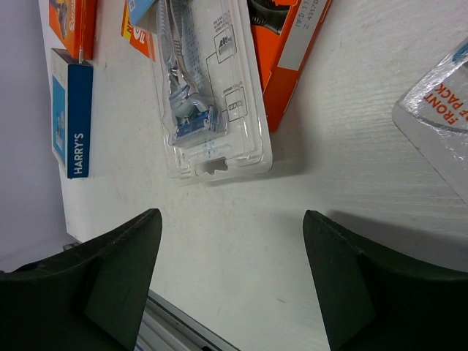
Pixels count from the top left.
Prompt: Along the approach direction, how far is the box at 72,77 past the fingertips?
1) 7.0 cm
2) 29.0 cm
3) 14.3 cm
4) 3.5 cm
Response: 2

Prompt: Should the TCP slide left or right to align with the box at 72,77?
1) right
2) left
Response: 2

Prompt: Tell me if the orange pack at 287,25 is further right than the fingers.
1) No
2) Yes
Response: 2

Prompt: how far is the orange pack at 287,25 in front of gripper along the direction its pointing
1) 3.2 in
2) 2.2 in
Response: 2

